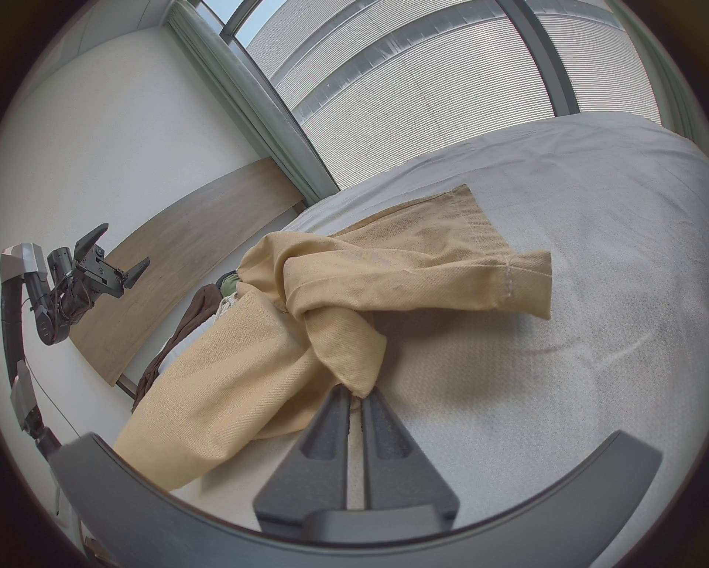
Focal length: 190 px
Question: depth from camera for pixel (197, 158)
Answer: 0.783 m

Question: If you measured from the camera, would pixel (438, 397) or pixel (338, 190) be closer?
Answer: pixel (438, 397)

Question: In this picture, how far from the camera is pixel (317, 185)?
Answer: 1.133 m

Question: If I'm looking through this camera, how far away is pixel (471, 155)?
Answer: 0.340 m

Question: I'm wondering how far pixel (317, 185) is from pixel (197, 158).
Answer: 0.758 m

